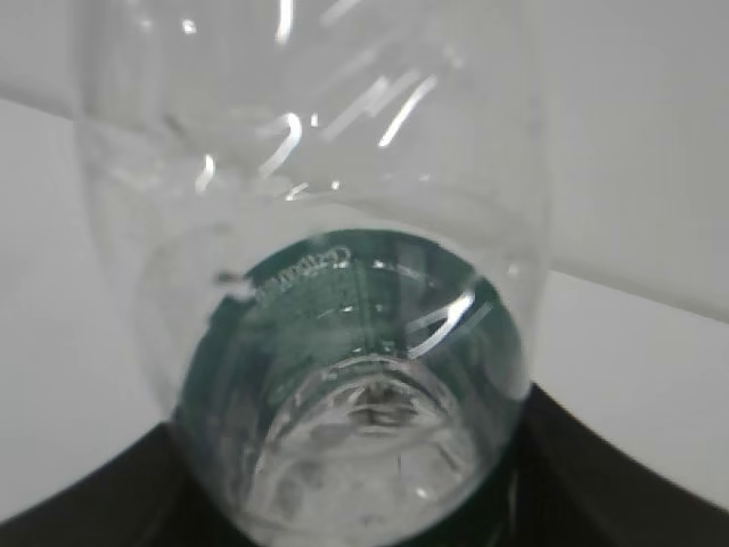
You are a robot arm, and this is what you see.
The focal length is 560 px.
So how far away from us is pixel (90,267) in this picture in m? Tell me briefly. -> About 0.410 metres.
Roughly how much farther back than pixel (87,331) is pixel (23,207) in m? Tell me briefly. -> I'd say 0.072 metres.
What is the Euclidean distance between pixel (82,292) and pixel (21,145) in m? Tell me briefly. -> Roughly 0.195 metres.
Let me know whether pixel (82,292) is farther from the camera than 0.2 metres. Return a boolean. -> true
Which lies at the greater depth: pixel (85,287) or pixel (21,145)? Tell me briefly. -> Looks like pixel (21,145).
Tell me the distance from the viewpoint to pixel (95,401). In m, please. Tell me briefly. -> Approximately 0.336 metres.
